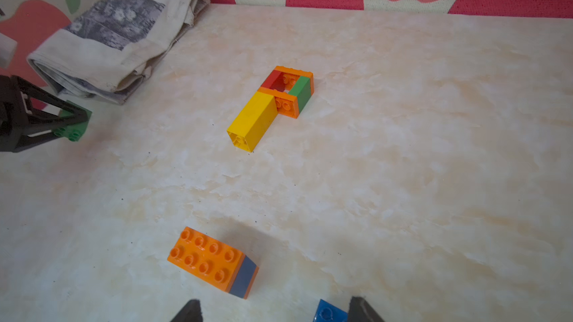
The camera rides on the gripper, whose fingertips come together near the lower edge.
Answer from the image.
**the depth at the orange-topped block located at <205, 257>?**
19.6 centimeters

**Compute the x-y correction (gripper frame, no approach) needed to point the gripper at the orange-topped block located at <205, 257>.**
Left by 6.0 centimeters, down by 5.2 centimeters

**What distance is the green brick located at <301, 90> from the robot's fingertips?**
28.8 centimeters

